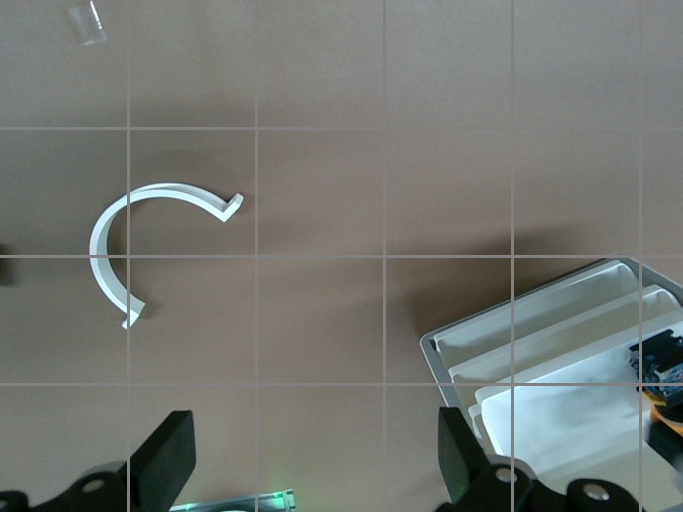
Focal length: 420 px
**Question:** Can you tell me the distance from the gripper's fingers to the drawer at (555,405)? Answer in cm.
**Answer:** 34.3 centimetres

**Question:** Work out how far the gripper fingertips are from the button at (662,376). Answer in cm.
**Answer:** 38.7 centimetres

